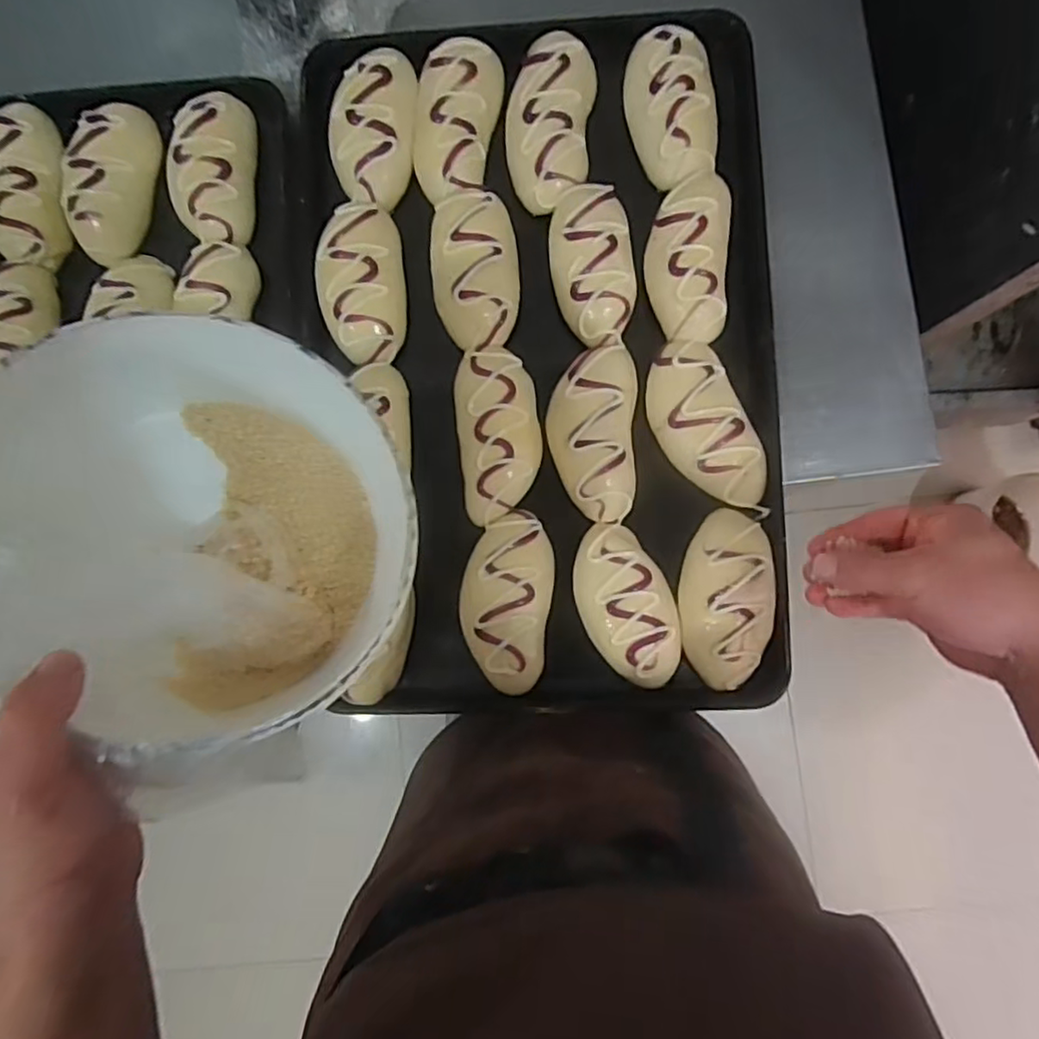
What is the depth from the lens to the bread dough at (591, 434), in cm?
55.1
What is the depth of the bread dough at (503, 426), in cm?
55.5
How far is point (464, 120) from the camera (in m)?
0.555
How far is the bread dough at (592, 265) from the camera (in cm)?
56.1
